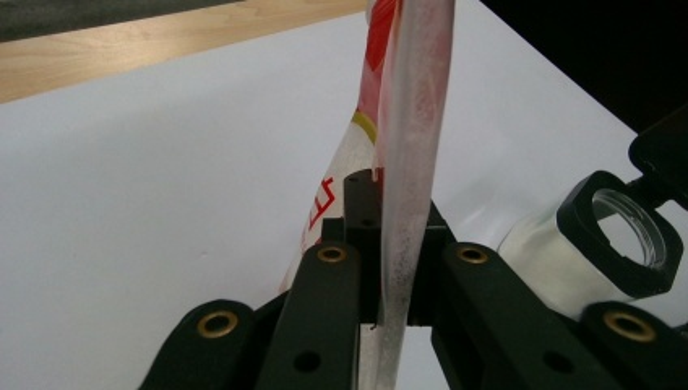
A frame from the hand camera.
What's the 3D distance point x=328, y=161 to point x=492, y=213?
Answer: approx. 15.2 cm
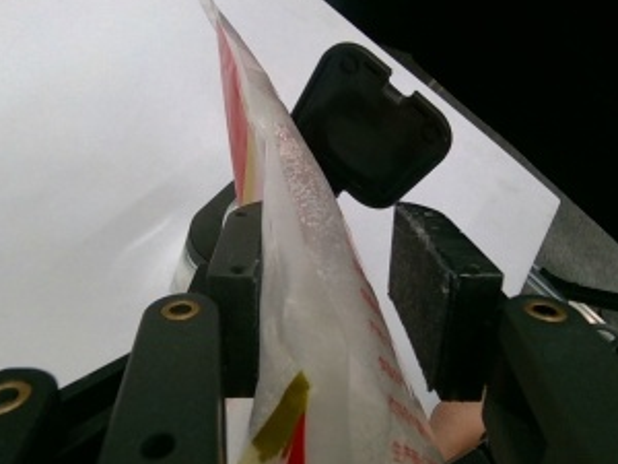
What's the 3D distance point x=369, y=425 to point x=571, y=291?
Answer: approx. 141.1 cm
